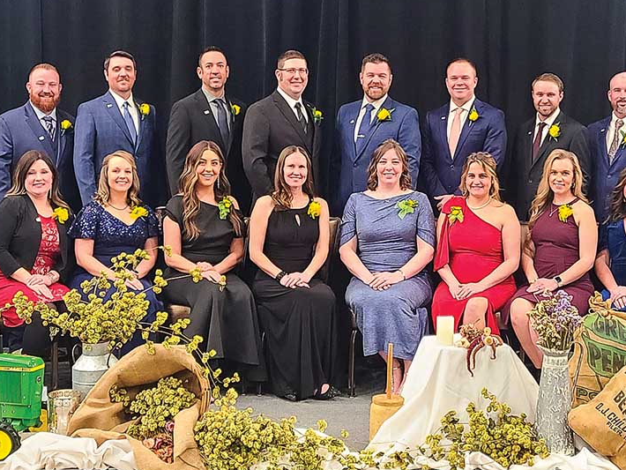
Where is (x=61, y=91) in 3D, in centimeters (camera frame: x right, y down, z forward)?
(-146, -83, 597)

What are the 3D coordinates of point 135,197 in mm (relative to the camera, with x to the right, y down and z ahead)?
(-866, -185, 5040)

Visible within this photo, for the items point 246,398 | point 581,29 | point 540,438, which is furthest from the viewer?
point 581,29

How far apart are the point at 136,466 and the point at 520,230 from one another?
2444 millimetres

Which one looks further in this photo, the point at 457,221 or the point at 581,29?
the point at 581,29

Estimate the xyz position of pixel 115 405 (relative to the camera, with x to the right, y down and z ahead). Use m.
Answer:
(-0.66, 0.57, 3.47)

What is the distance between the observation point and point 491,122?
5.39 m

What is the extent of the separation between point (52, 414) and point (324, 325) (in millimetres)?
1629

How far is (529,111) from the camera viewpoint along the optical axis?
235 inches

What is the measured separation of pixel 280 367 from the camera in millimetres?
4839

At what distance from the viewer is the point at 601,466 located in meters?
3.21

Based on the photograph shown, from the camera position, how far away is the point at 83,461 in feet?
10.6

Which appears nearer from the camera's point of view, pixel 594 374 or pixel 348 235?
pixel 594 374

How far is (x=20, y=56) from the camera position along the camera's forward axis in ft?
19.8

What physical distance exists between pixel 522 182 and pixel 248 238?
4.97 ft

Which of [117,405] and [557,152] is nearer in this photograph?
[117,405]

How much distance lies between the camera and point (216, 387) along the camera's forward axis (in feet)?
12.0

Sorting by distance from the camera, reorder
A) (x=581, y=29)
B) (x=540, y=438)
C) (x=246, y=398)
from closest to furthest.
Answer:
(x=540, y=438), (x=246, y=398), (x=581, y=29)

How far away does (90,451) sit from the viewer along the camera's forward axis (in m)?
3.25

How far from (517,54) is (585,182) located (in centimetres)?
103

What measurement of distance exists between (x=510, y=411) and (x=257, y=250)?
6.32 ft

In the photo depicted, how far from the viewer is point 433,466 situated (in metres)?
3.25

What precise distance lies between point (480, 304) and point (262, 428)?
5.69 feet
